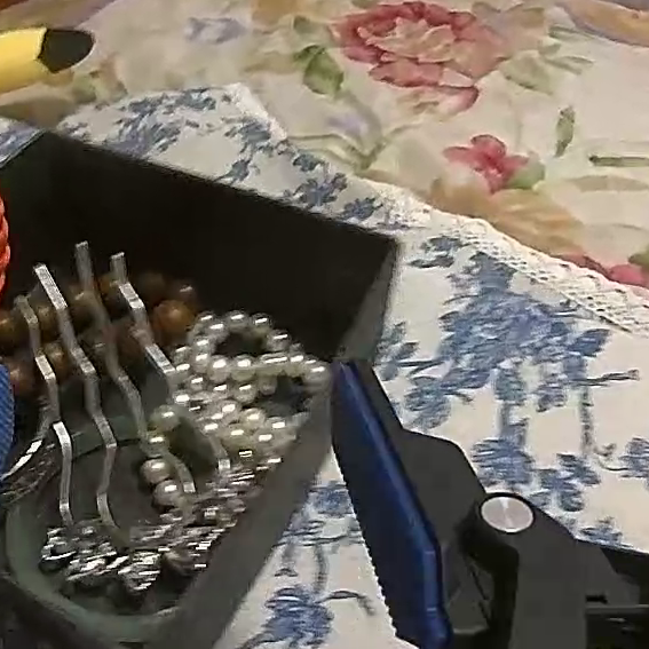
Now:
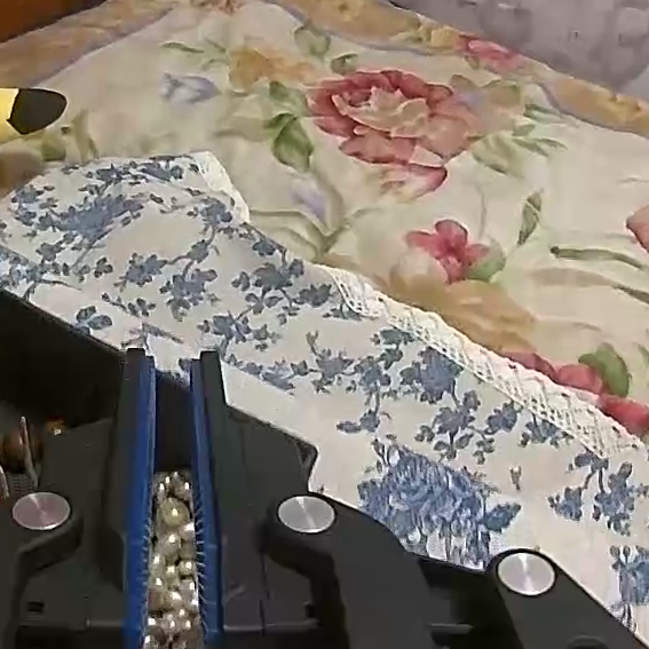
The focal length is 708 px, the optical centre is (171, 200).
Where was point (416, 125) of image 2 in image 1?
[442, 50]
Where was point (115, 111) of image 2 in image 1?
[141, 54]
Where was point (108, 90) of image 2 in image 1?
[133, 35]
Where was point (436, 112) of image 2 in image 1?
[462, 37]
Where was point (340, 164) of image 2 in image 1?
[371, 89]
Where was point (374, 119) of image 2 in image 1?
[401, 47]
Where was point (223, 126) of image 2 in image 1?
[251, 61]
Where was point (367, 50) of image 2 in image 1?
out of view
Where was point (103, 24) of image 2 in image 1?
out of view
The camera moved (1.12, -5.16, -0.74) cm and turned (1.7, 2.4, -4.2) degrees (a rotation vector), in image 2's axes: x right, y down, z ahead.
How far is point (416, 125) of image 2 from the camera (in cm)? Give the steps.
Same point in image 1: (442, 50)
Lens distortion: too large to triangulate
Depth by eye ≈ 99.0 cm
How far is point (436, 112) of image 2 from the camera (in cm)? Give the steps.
Same point in image 1: (462, 37)
Lens distortion: too large to triangulate
Depth by eye ≈ 101.5 cm
